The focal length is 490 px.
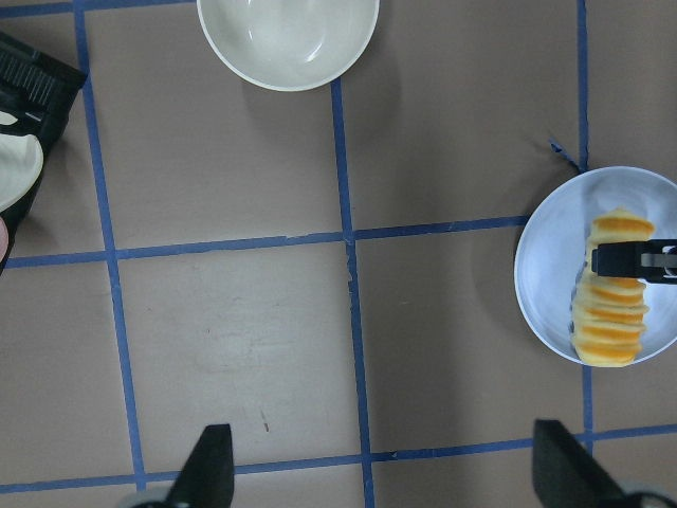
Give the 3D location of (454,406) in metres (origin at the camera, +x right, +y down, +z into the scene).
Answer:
(0.120, 0.160, 0.521)

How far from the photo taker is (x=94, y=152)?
0.482m

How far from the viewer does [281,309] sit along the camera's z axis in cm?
50.5

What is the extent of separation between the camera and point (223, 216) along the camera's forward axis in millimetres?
492

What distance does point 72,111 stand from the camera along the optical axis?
47.7 centimetres

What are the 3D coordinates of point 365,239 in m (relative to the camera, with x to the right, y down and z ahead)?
(0.025, -0.017, 0.499)

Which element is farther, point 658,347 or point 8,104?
point 658,347

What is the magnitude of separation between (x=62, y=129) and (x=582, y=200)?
51.8cm

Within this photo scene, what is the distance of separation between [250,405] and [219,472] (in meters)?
0.402

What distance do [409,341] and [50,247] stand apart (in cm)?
37.7

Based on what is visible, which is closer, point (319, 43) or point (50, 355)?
point (319, 43)

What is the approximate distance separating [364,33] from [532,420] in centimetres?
42.5

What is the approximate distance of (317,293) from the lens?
50.4cm

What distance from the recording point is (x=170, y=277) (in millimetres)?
498

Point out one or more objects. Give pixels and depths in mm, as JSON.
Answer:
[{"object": "plate", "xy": [544, 274], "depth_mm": 503}]

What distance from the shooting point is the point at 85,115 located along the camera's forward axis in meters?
0.477

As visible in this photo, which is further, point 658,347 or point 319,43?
point 658,347

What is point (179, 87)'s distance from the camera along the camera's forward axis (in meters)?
0.477
